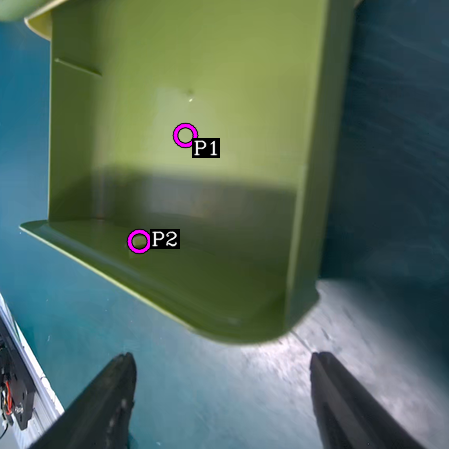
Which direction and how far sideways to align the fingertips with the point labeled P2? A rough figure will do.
left 5 cm

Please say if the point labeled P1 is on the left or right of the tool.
left

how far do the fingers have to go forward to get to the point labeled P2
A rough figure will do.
approximately 7 cm

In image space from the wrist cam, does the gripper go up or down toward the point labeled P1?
up

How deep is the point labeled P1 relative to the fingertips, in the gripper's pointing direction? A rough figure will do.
approximately 11 cm

